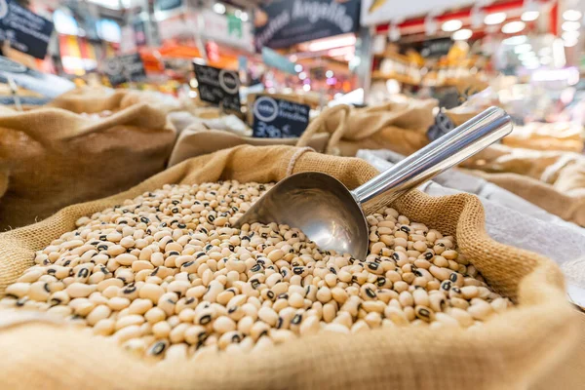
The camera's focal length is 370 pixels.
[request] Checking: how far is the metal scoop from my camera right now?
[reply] 281 mm
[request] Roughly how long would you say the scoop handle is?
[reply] 120 mm
